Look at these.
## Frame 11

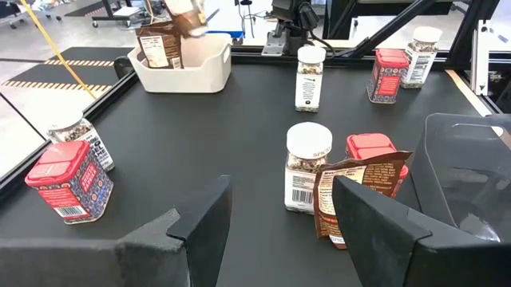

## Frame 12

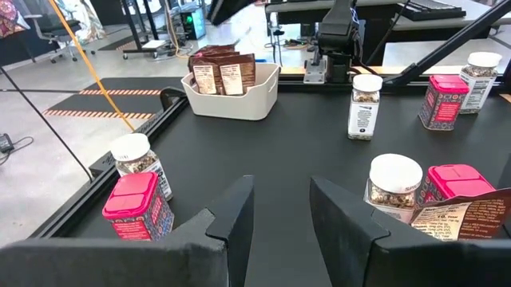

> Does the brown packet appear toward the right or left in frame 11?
Right
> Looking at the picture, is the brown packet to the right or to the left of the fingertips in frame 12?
Right
